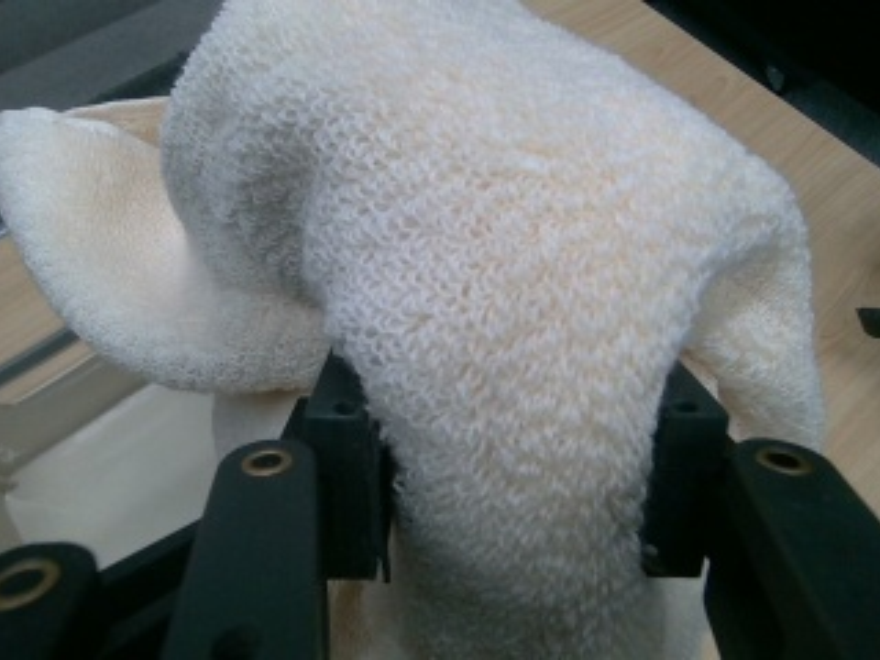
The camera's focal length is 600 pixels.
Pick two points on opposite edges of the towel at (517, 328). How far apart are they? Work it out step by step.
Real span ≈ 12.9 cm
Edge pixels: (75, 328), (812, 328)
Span in the image = 812 - 75 = 737 px
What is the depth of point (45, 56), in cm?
136.1
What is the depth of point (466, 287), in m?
0.072
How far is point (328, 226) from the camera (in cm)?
7.9
